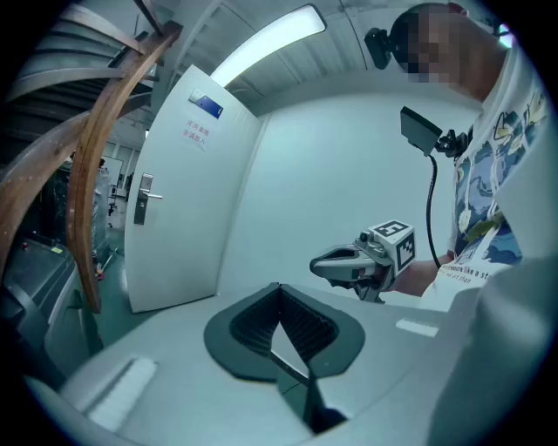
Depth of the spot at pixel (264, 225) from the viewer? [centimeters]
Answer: 101.9
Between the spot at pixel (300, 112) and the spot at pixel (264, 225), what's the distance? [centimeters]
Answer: 105.1
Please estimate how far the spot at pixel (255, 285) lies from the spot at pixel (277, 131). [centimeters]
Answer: 136.3
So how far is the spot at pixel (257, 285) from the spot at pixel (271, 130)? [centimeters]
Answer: 139.5
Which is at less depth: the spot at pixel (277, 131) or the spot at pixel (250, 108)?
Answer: spot at pixel (277, 131)
